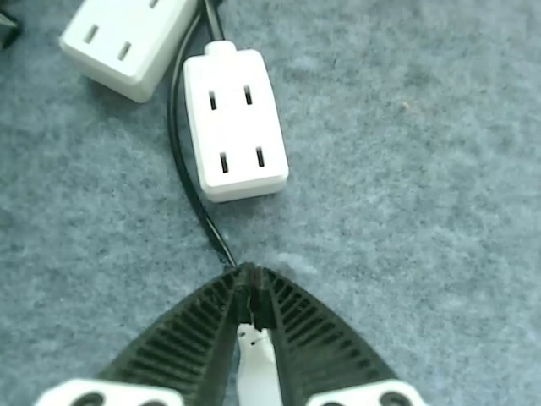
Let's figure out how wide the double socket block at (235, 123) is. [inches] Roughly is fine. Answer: Approximately 1in.
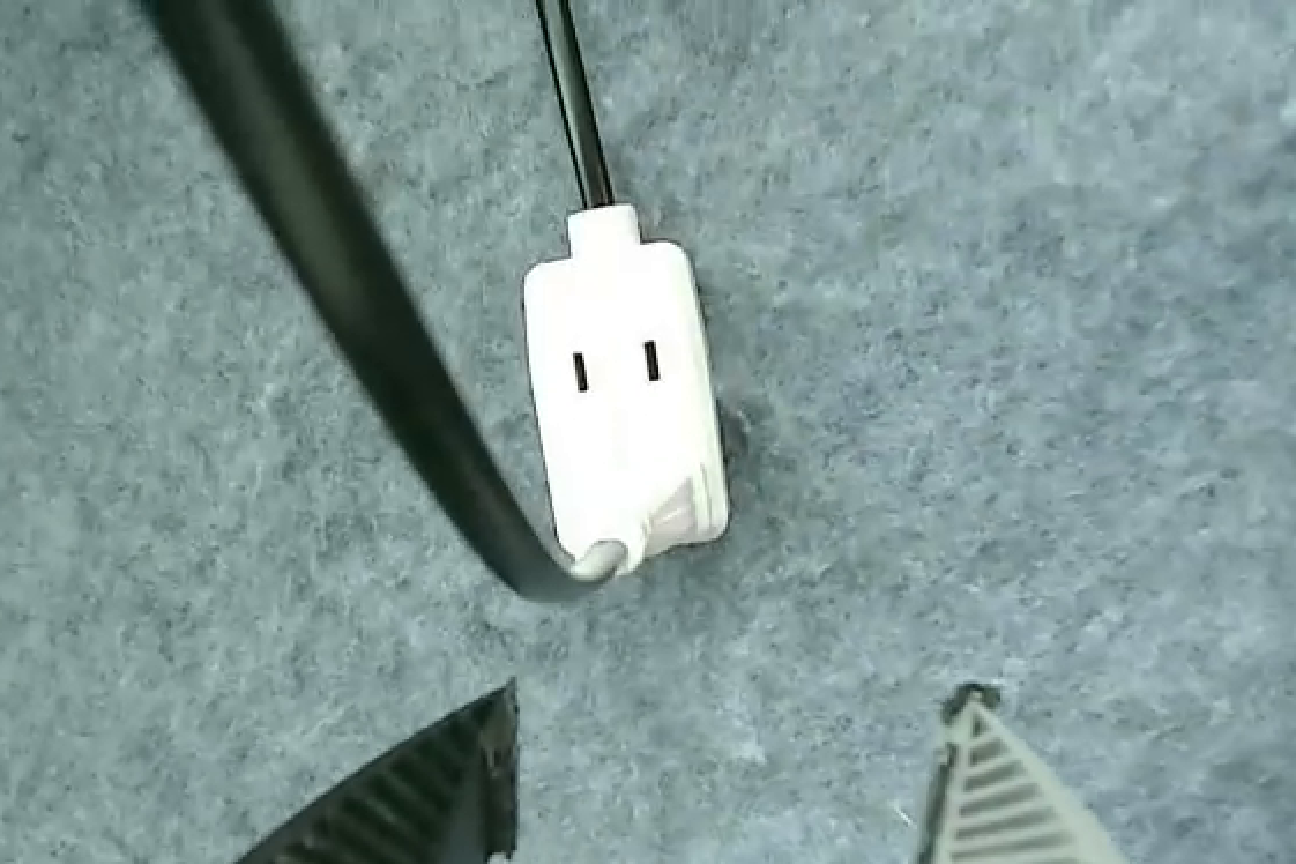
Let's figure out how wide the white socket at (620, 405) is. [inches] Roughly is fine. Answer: Approximately 1in.
